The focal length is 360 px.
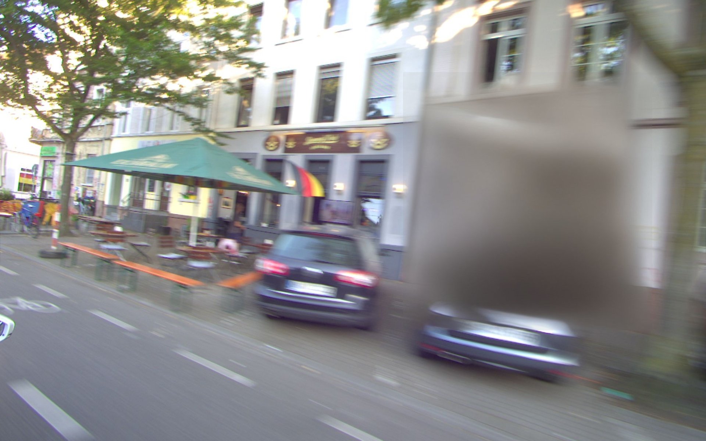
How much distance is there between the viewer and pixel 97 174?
20730 millimetres

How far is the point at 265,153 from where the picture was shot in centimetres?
1400

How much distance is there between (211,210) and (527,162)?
12.3m

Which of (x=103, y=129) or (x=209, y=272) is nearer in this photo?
(x=209, y=272)

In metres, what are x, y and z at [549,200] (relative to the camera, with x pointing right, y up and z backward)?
(4.81, 0.71, -8.92)

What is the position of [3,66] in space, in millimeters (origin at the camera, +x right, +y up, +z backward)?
(-13110, 5897, -13560)

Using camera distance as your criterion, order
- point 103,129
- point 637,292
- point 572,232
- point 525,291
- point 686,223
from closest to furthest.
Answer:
point 525,291, point 686,223, point 637,292, point 572,232, point 103,129

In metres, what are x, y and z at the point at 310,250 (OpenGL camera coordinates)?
(-0.58, -0.25, -4.78)

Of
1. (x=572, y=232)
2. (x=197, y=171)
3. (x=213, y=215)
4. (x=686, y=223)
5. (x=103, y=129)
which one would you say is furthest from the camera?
(x=103, y=129)

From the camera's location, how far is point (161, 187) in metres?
17.7

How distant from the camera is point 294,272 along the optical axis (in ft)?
15.3

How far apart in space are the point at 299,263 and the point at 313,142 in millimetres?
8703

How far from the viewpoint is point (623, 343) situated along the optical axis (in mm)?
6459

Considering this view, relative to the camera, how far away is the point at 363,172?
469 inches

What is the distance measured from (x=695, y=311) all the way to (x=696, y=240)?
751 mm

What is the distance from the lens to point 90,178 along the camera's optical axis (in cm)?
2144

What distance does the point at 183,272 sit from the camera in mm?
8234

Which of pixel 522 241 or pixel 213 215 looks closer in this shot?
pixel 522 241

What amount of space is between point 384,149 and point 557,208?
509 centimetres

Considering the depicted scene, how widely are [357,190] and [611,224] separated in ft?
22.6

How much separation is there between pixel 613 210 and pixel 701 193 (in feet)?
15.2

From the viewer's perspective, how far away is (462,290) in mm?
3761

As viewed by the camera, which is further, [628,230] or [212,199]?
[212,199]
